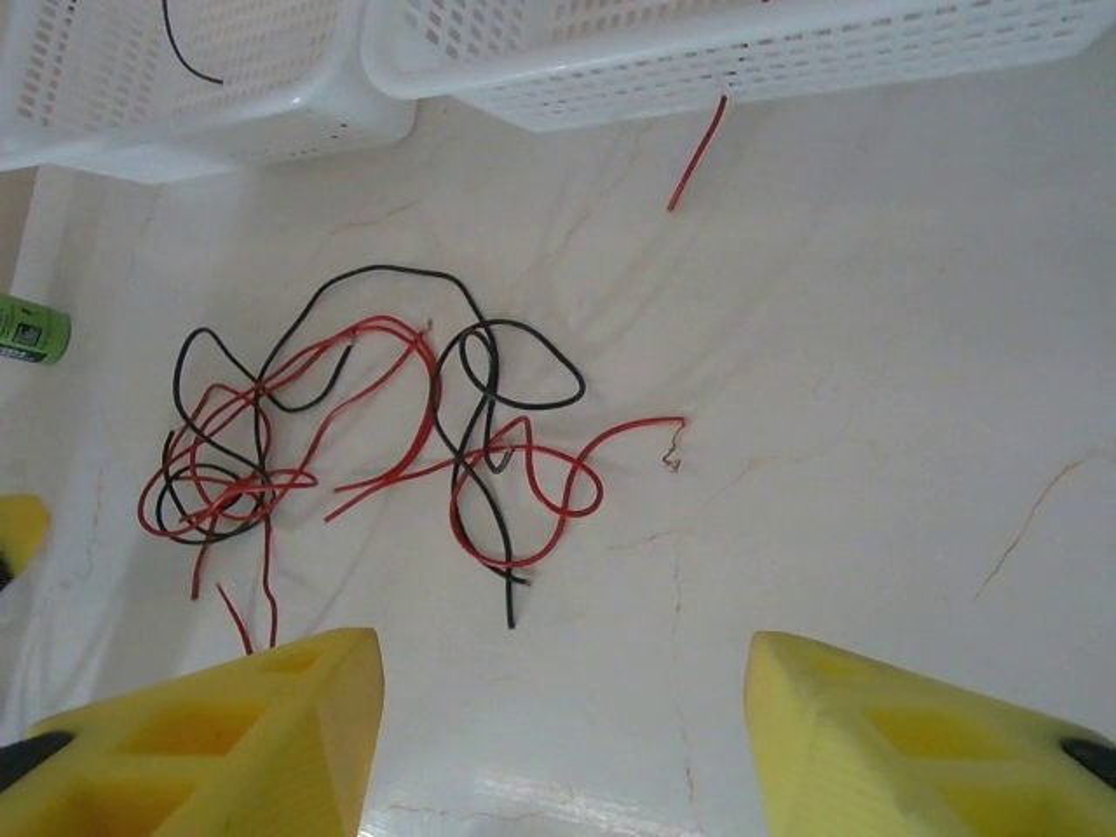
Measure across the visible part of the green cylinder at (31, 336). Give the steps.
Actual span ≈ 4.5 cm
Opposite edges: (27, 359), (37, 306)
Span in the image = √((37 - 27)² + (359 - 306)²) = 54 px
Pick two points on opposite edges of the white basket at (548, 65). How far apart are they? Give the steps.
Actual span ≈ 29.1 cm
Opposite edges: (365, 65), (1013, 65)
Span in the image = 1013 - 365 = 648 px
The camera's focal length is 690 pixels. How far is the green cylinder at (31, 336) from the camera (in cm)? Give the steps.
Depth = focal length · actual span / span in the image = 690 · 4.5 / 54 = 57.5 cm
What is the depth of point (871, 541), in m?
0.292
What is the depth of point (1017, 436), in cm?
27.5
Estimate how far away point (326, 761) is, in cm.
7.4
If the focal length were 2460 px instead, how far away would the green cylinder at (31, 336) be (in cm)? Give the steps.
Depth = focal length · actual span / span in the image = 2460 · 4.5 / 54 = 205.0 cm
